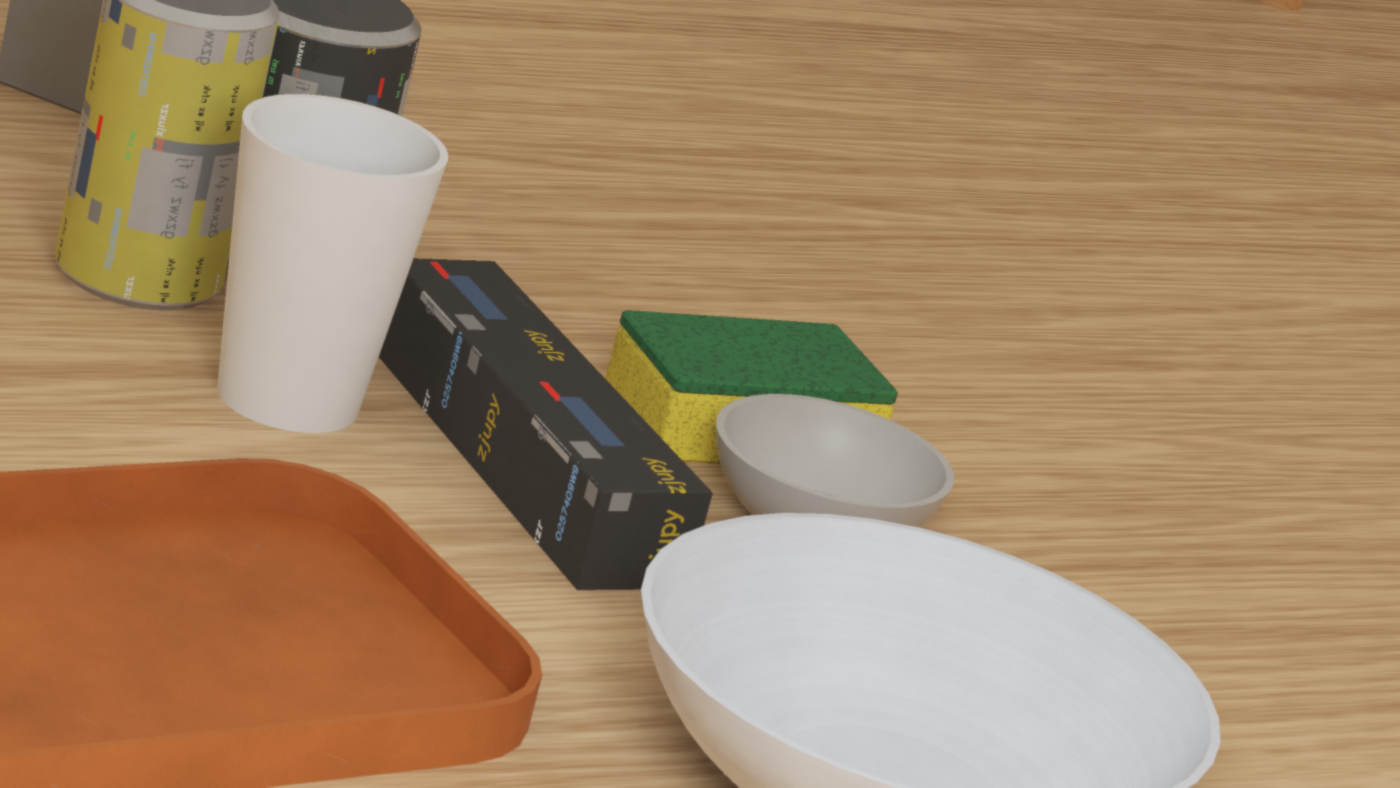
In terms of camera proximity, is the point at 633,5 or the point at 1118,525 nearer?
the point at 1118,525

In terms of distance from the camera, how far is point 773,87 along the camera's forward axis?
1.928m

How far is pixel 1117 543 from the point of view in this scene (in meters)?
1.519

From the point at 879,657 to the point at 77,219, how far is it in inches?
14.61

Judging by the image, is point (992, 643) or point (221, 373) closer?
point (992, 643)

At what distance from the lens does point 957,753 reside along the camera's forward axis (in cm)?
131.5

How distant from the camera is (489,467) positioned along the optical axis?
1425 mm

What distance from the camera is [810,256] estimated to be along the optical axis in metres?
1.725

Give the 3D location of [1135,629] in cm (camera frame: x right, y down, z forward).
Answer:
(14.8, 8.0, 132.1)

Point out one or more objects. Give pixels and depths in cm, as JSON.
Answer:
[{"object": "box", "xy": [540, 424], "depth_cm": 139.1}, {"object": "cup", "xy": [319, 254], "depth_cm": 139.4}]

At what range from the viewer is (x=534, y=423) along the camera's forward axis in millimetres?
1395

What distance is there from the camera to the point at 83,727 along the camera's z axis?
1193mm

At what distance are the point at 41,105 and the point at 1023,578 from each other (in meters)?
0.542

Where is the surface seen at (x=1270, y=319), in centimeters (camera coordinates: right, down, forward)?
(26.3, -3.4, 179.5)

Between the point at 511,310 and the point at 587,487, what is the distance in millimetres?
139

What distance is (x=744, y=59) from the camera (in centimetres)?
195.8

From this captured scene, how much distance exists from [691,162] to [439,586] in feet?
1.714

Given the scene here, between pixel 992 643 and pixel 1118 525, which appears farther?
pixel 1118 525
